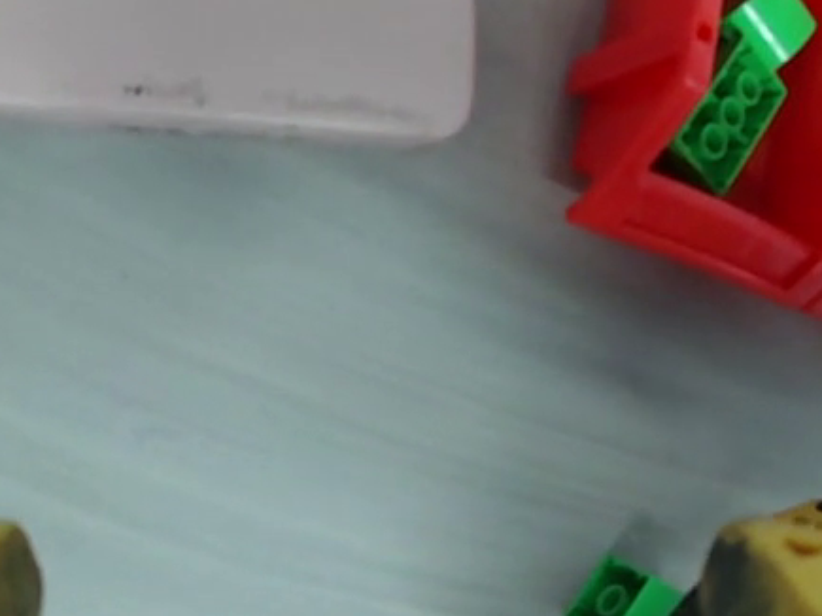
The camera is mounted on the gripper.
**In top-left-origin pixel coordinates, is the y of the green lego @ (620, 607) minus the y of the glossy green sloped brick @ (773, 21) positive or negative?
Options: positive | negative**
positive

**Would it be wrong to say the glossy green sloped brick @ (773, 21) is in the left half of the picture?
Options: yes | no**
yes

**If a tracker's offset is estimated x minus true x (rightward positive), and it put the estimate on the green lego @ (620, 607) when the truth was the glossy green sloped brick @ (773, 21), is the offset negative or positive?
Options: positive | negative**
negative

**To slide the green lego @ (620, 607) toward the centre of the photo, which side of it should you push on, right or left?
Options: left | right**
right

